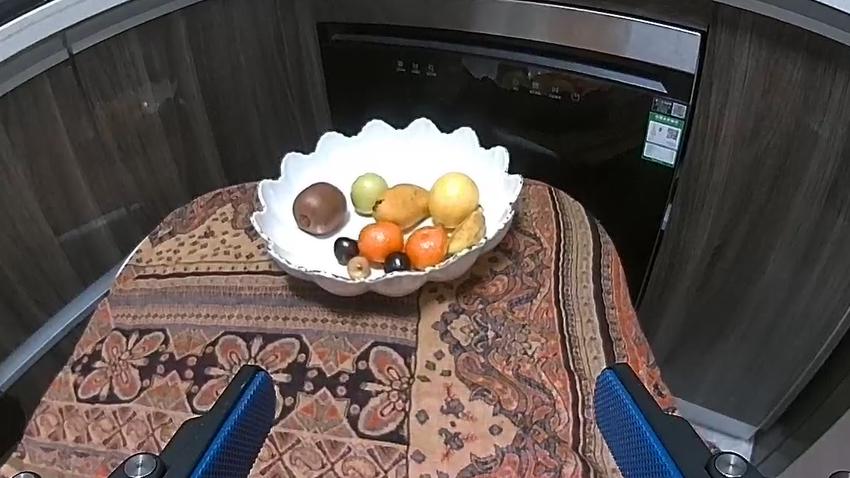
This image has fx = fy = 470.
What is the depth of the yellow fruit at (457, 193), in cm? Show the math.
Real size ≈ 5.9 cm
Edge pixels: (431, 217), (473, 180)
Apparent size = √((473 − 431)² + (217 − 180)²) = 56 px
Distance = focal length × real size ÷ apparent size = 470 × 5.9 ÷ 56 = 49.5 cm
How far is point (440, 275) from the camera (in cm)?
41.4
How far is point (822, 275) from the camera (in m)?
0.462
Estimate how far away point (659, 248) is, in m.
0.606
